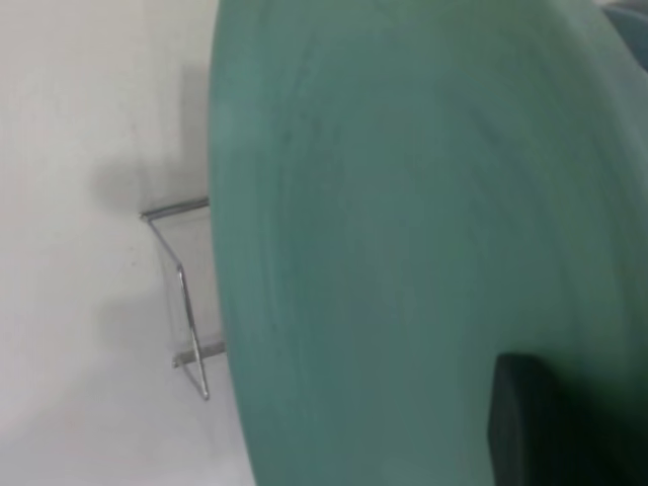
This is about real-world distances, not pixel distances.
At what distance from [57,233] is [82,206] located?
19 millimetres

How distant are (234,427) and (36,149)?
192mm

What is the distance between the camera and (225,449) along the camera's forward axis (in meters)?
0.371

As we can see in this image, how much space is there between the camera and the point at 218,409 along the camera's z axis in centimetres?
36.7

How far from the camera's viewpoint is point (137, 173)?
1.106 ft

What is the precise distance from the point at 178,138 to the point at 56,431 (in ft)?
0.570

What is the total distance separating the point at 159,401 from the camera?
0.355 metres

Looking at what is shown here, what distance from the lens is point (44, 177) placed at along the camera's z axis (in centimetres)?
32.2

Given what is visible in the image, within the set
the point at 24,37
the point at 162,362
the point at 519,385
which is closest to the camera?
the point at 519,385

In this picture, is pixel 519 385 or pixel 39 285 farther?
pixel 39 285

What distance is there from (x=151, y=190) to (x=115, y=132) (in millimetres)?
36

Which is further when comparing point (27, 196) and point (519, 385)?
point (27, 196)

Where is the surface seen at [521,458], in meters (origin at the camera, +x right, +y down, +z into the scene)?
(0.029, 0.030, 0.090)

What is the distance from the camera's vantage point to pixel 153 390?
353 mm

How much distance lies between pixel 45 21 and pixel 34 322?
15.5 centimetres

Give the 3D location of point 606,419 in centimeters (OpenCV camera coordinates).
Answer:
(4.8, 2.9, 10.4)

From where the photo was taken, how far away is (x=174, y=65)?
1.109 feet

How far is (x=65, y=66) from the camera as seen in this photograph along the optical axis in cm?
32.0

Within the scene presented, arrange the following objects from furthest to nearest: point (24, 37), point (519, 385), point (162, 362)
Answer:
point (162, 362) > point (24, 37) > point (519, 385)

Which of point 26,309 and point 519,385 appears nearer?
point 519,385

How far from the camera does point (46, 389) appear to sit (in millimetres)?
334

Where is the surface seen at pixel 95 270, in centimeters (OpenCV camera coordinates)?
(-12.1, 1.2, 33.5)

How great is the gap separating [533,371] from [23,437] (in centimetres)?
30.4
